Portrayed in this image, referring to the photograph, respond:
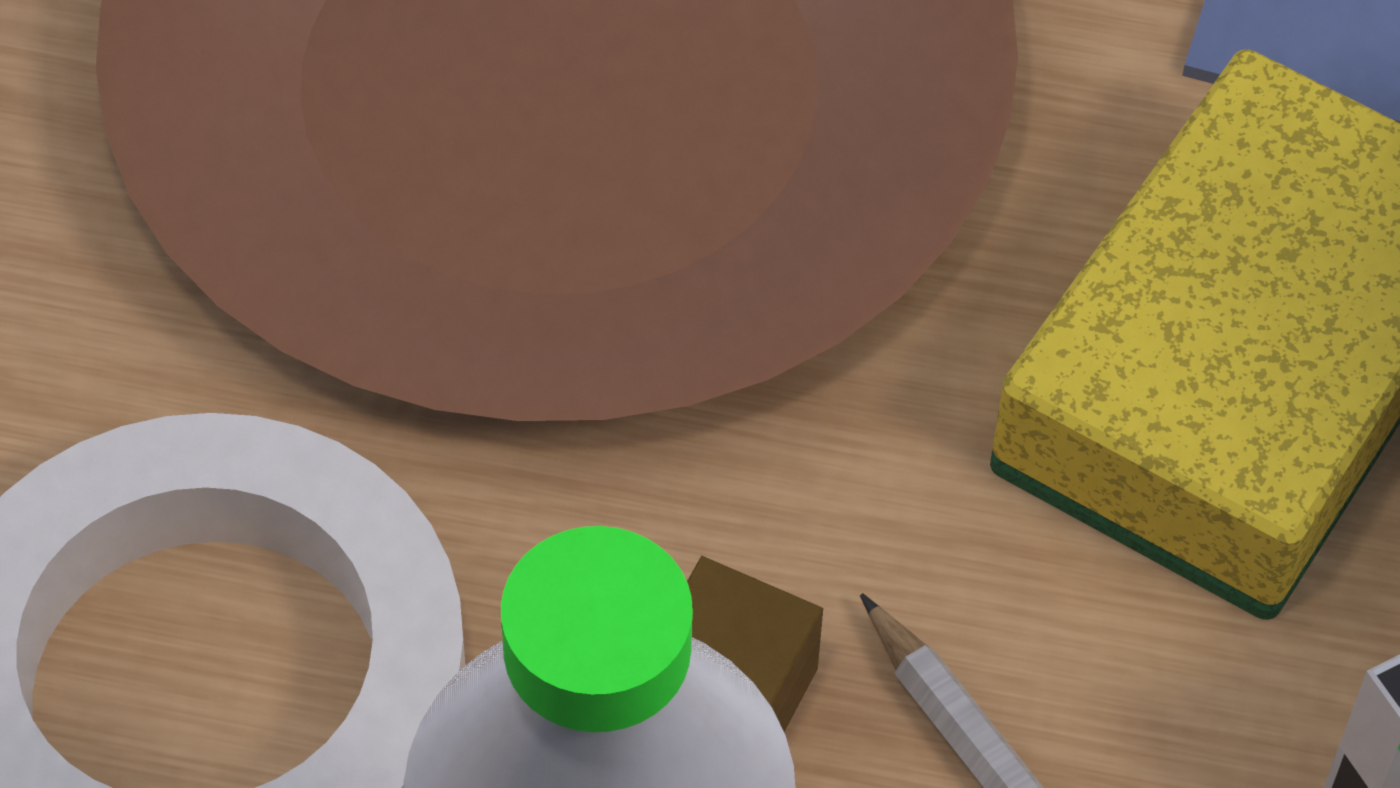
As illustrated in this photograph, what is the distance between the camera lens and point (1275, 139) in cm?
83.2

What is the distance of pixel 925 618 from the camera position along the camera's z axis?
0.806m

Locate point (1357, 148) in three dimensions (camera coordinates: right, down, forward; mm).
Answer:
(151, -56, 831)

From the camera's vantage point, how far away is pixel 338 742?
2.496 feet

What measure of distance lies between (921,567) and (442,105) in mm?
168

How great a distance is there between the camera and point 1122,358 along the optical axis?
2.623ft

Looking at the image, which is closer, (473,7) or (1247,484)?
(1247,484)

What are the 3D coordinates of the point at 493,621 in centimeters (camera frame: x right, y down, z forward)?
(-4.6, 5.1, 80.4)

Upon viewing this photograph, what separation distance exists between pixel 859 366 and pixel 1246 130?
0.104 m

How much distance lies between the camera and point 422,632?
77.5 centimetres

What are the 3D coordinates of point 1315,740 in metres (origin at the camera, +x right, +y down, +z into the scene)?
(0.135, 0.076, 0.792)

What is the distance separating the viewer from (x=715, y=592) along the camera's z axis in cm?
77.6

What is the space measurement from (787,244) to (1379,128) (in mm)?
140

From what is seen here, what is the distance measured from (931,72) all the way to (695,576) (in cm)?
15.8

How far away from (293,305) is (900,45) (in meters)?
0.164

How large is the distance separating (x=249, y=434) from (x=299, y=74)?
0.117 m

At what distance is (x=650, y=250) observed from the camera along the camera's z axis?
0.853m

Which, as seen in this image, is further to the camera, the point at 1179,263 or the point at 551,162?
the point at 551,162

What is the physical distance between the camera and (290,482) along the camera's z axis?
2.607 ft

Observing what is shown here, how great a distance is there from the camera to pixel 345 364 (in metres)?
0.813
